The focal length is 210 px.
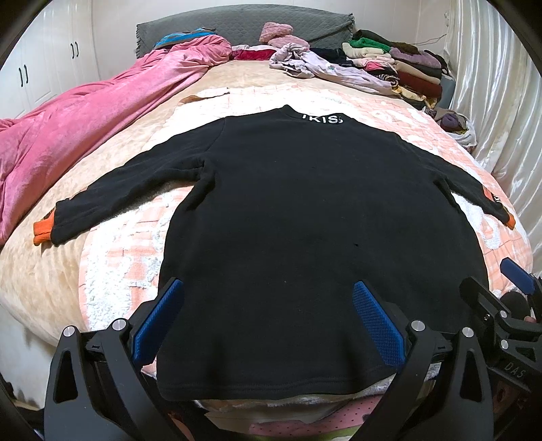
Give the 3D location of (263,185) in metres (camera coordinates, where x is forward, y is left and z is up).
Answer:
(0.248, 0.007, 0.045)

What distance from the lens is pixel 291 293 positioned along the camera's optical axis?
0.538 feet

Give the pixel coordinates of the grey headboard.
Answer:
(236, 26)

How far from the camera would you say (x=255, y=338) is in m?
0.143

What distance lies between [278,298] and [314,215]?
0.314ft

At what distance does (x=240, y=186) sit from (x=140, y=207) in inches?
5.28

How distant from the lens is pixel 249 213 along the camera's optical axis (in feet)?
0.701

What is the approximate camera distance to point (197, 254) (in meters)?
0.178

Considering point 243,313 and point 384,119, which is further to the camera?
point 384,119

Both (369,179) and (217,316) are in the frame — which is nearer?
(217,316)

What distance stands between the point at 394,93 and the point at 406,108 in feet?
0.613

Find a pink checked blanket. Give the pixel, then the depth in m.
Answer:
(125, 257), 0.186 m

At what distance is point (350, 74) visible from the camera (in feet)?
2.558

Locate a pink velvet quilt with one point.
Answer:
(84, 129)

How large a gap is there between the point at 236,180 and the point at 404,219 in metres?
0.216

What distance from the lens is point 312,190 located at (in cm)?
24.6

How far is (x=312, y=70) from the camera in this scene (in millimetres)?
800

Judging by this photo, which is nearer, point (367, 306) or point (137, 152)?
point (367, 306)

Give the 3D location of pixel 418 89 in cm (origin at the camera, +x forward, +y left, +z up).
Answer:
(120.8, -134.0, 120.1)

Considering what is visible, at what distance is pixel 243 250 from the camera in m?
0.186
